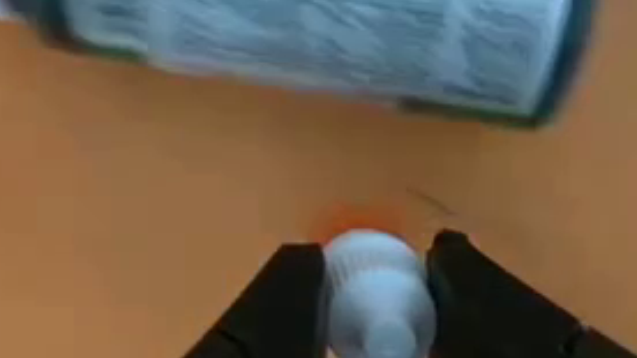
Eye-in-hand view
Q1. Please tell me the depth of the spot at pixel [441, 329] as seen from the camera. Answer in cm. Leave out the unit.
A1. 8.9

Q2. What is the Euclidean distance between the spot at pixel [628, 172] and the spot at pixel [167, 229] (cm)? Leave out the unit.
A2. 8.1

Q3. Please tell me the depth of the spot at pixel [243, 84] as seen from the camera. Answer in cm. Leave out the unit.
A3. 12.9

Q4. What is the distance between the spot at pixel [555, 121] and the spot at pixel [123, 188], measured point to point (cm)? Leave out the unit.
A4. 7.7

Q5. What distance separates the spot at pixel [628, 172] from the camera (cm)? Leave out the unit.
A5. 13.0

Q6. What's the depth to the spot at pixel [123, 188] (cm)? Leave out the unit.
A6. 13.2

Q7. Where along the depth axis is the spot at pixel [555, 121], counting from the camera (cm)? Leave out the unit.
A7. 12.9

Q8. From where this photo was taken, how far away is the spot at pixel [167, 229] (cm)? Leave out the unit.
A8. 13.3

